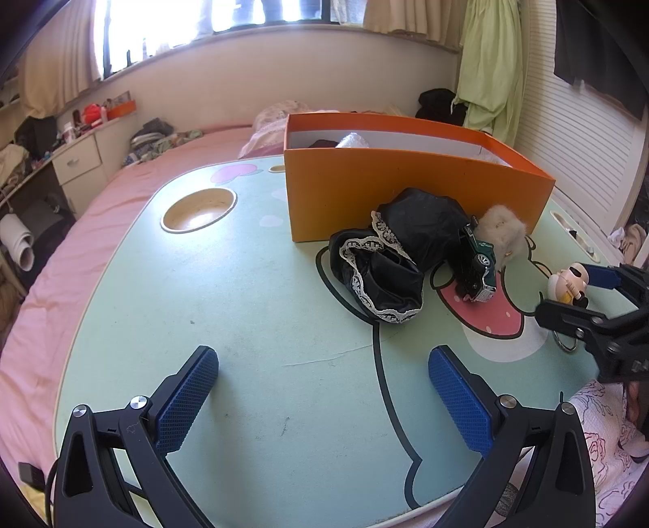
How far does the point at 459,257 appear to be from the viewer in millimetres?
151

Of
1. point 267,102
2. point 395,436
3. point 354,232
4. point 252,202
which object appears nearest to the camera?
point 395,436

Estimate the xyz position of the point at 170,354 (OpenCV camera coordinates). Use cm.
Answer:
(-8.7, 4.3, 12.5)

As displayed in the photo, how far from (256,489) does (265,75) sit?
1.338m

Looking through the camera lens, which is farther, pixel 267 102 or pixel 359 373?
pixel 267 102

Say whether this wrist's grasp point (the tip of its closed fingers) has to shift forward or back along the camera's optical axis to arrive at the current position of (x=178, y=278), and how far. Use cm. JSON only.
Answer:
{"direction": "forward", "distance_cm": 3.6}

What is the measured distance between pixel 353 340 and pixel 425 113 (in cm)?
126.5

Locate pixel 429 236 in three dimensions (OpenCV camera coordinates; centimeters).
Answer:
(6.1, -2.4, 12.8)

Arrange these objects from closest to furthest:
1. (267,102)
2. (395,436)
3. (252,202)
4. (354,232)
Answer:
(395,436) < (354,232) < (252,202) < (267,102)

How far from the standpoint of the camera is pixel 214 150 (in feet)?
2.802

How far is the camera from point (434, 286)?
15.5 cm

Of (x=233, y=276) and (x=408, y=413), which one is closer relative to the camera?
(x=408, y=413)

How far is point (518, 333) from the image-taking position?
126mm

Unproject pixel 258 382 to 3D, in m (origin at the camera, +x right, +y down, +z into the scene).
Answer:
(-0.030, 0.051, 0.117)

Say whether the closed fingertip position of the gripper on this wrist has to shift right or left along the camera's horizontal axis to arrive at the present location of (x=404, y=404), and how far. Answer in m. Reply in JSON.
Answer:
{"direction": "right", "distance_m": 0.041}

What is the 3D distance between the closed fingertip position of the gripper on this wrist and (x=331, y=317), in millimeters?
19

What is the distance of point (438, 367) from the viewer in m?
0.104

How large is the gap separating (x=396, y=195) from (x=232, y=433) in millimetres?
169

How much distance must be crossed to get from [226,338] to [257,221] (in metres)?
0.112

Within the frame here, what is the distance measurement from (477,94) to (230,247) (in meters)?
1.058

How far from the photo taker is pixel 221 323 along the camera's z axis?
14.1 centimetres

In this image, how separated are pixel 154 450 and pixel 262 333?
0.305ft

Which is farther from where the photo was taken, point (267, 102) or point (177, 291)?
point (267, 102)

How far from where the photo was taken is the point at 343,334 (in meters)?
0.134

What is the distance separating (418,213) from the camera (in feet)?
0.437

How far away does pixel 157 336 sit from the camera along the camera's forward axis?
0.133 meters

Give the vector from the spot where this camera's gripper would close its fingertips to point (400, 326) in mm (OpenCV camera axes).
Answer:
(46, -9, 5)
